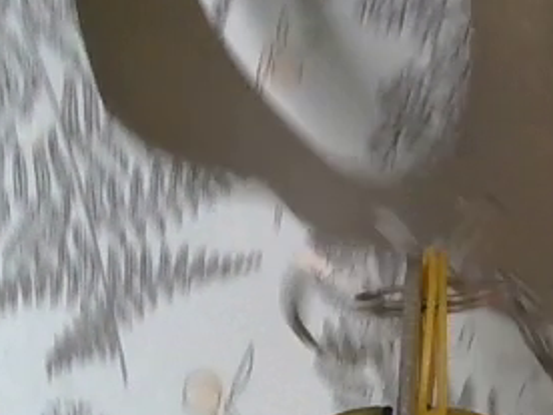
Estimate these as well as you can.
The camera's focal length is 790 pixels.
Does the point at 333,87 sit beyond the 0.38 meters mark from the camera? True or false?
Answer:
False.
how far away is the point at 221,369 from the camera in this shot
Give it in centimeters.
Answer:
17.3 centimeters.
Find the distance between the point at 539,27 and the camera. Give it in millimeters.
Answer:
176 millimeters.
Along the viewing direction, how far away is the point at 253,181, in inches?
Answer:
7.0 inches.
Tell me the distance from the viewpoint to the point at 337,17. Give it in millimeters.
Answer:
179 millimeters.
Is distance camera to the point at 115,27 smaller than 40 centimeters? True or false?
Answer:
True.
